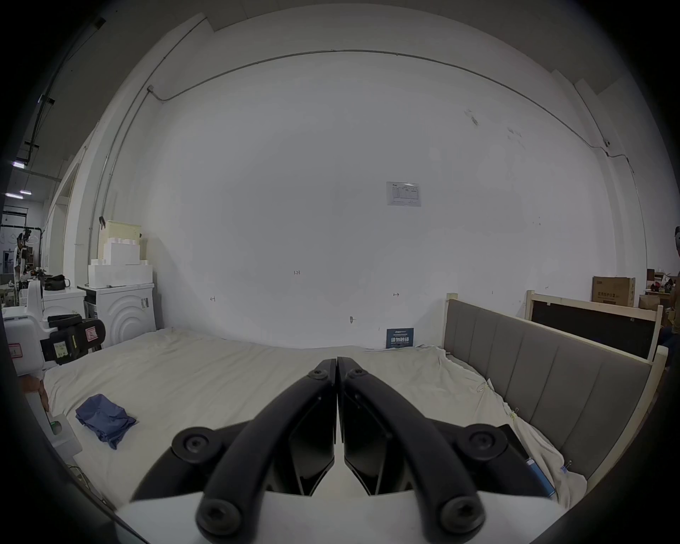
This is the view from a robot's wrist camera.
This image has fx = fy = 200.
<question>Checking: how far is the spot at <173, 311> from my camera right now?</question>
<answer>Roughly 127.4 centimetres</answer>
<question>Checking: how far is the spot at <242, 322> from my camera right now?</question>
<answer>Roughly 124.3 centimetres</answer>
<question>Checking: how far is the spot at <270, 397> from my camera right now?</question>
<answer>Roughly 62.1 centimetres</answer>
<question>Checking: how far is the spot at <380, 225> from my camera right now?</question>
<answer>Roughly 120.2 centimetres</answer>
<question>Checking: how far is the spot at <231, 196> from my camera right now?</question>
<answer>Roughly 123.7 centimetres</answer>
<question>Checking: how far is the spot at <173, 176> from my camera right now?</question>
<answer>Roughly 126.3 centimetres</answer>
